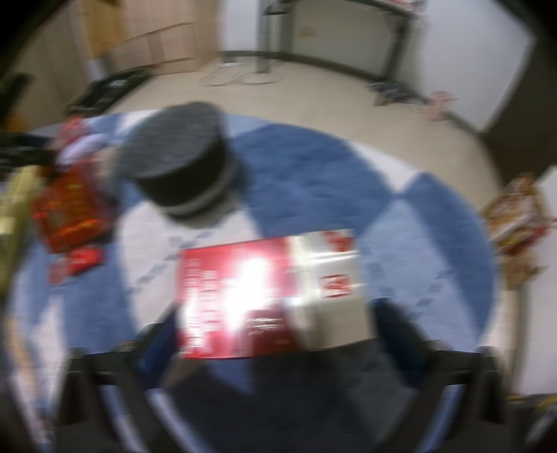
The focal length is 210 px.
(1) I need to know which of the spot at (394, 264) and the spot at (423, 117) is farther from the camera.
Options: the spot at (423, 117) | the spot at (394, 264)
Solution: the spot at (423, 117)
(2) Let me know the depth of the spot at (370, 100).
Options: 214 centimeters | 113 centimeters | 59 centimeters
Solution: 113 centimeters
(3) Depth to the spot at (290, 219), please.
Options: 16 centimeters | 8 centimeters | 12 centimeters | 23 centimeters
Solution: 16 centimeters
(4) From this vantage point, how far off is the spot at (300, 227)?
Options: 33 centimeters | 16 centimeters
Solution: 16 centimeters
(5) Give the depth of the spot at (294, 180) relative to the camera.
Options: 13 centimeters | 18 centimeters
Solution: 18 centimeters
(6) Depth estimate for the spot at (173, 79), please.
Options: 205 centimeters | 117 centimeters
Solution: 117 centimeters
